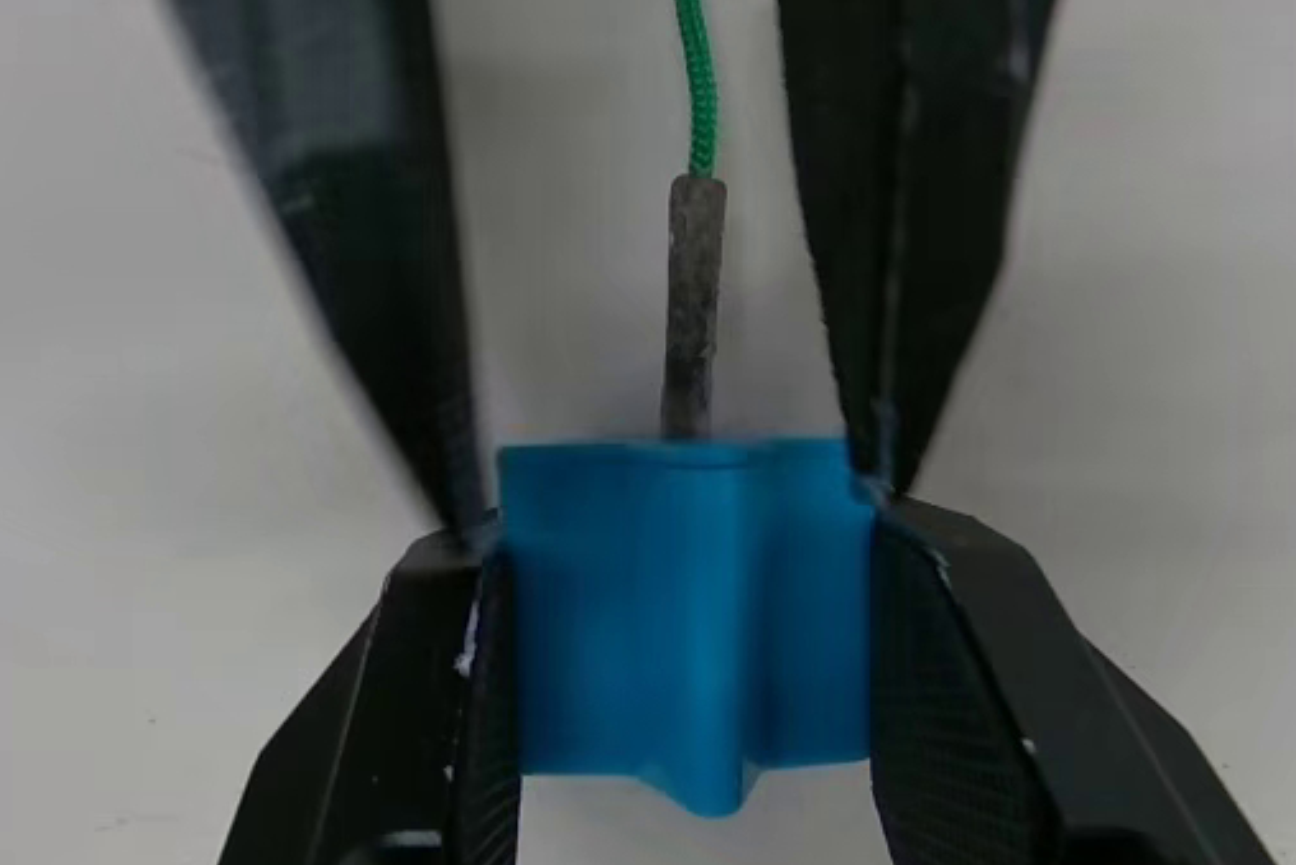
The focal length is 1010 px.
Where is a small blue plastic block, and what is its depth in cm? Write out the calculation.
Position in the image: (690, 572)
Edge pixels: (686, 444), (692, 809)
Span in pixels = sqrt((692 - 686)**2 + (809 - 444)**2) = 365 px
Actual span ~ 2.9 cm
Distance = focal length * actual span / span in pixels = 1010 * 2.9 / 365 = 8.0 cm
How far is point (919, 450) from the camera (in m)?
0.069
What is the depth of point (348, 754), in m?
0.064
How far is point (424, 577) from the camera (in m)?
0.078
